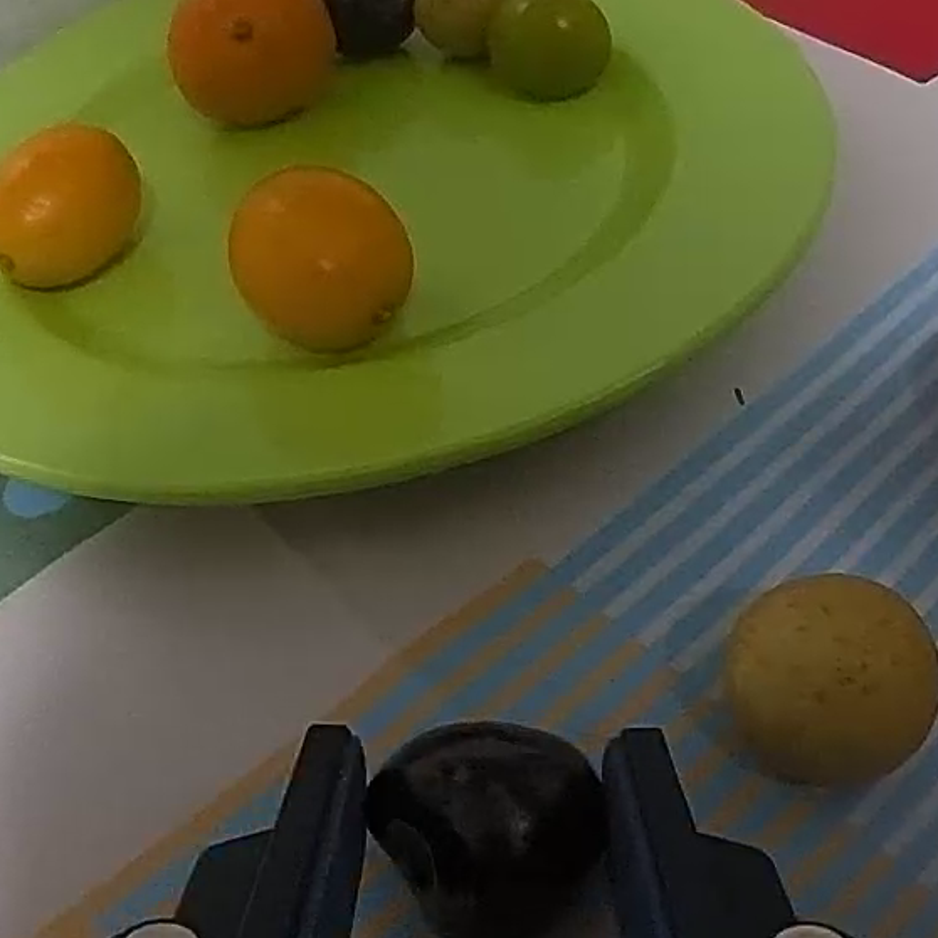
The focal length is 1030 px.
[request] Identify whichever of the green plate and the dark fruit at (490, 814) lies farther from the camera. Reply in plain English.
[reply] The green plate, it's more distant.
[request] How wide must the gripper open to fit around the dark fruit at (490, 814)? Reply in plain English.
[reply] Around 2.5 cm, I'd say.
